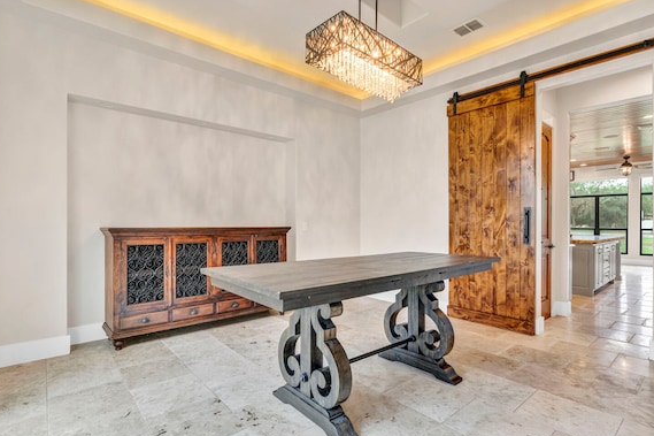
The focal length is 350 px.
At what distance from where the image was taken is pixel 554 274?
4561 millimetres

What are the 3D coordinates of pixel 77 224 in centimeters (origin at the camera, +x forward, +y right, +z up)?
(327, -239, -7)

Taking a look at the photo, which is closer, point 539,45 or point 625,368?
point 625,368

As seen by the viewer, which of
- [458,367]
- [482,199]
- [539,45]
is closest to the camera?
[458,367]

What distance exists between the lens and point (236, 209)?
14.6 feet

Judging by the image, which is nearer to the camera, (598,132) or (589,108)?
(589,108)

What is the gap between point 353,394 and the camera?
7.73ft

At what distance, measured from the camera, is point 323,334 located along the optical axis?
1973mm

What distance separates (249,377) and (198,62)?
10.3 feet

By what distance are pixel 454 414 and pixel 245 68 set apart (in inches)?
151

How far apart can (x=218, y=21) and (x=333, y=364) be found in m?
3.31

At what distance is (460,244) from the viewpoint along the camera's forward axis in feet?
14.4

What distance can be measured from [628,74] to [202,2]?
4.57 m

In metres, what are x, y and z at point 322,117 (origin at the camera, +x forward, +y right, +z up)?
(5.19, -0.07, 1.46)

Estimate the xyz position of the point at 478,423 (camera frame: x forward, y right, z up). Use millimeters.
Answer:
(2028, 871, -1186)

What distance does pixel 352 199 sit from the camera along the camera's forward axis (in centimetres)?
562

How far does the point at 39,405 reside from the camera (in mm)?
2120

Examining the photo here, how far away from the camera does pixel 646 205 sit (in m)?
10.4

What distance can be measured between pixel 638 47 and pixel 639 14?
310 millimetres

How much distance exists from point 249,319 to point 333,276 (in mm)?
2517

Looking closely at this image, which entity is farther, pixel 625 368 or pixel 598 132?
pixel 598 132

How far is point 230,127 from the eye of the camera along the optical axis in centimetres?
420

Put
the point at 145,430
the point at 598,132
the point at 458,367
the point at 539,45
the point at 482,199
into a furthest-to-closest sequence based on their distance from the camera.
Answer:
the point at 598,132, the point at 482,199, the point at 539,45, the point at 458,367, the point at 145,430
